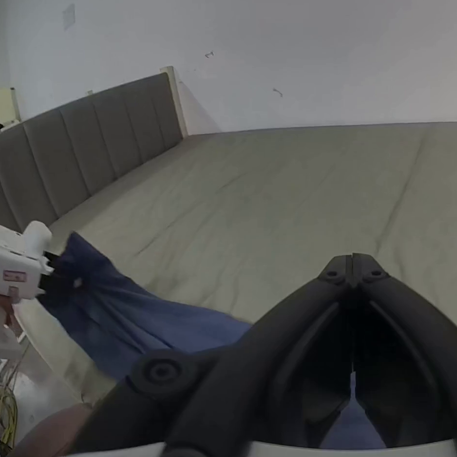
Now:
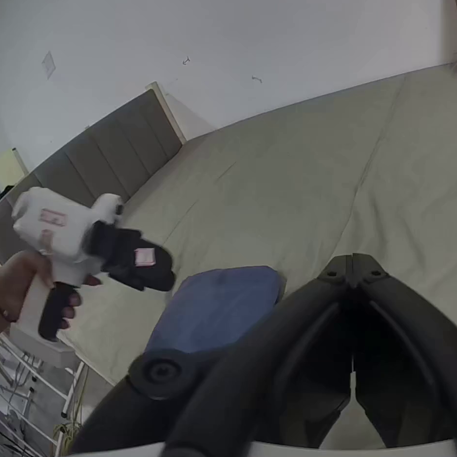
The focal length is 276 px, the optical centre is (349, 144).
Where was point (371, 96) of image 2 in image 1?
[395, 139]
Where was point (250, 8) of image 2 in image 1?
[289, 18]
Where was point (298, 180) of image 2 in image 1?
[313, 215]
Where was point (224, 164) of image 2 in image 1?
[227, 174]
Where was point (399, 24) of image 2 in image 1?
[435, 72]
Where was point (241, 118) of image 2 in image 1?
[251, 127]
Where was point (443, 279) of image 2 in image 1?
out of view
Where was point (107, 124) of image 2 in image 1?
[112, 96]
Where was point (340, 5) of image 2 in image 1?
[382, 38]
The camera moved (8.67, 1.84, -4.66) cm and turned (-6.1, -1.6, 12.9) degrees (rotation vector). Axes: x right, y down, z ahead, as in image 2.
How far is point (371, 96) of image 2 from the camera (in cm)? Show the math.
Same point in image 1: (395, 139)
Lens distortion: small
With the camera's turn undone = (395, 139) rotated by (6.1, 1.6, -12.9) degrees = (398, 98)
Parallax in x = 398 − 371 = 27 px
Pixels from centre = 398 − 349 = 49 px
Depth = (focal length × move right − pixels from centre × move ahead) ÷ parallax = (276 × 8.67 − 49 × (-4.66)) ÷ 27 = (2392.92 − (-228.34)) ÷ 27 = 2621.26 ÷ 27 = 97.1 cm
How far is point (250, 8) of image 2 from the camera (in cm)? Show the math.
Same point in image 1: (289, 18)
Lens distortion: too large to triangulate
Depth ≈ 105.6 cm
